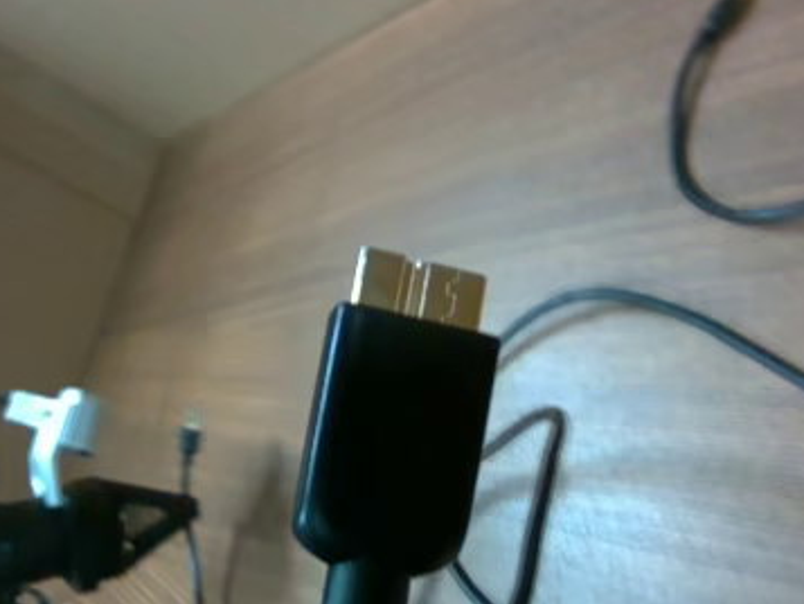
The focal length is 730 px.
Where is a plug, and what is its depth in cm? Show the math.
Pixel: (408, 357)
Opposite edges: (315, 399), (485, 429)
Apparent size = √((485 − 315)² + (429 − 399)²) = 173 px
True size ≈ 2.0 cm
Depth = focal length × true size ÷ apparent size = 730 × 2.0 ÷ 173 = 8.4 cm
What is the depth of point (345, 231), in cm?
57.3
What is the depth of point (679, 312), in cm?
33.2
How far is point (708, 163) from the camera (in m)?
0.349
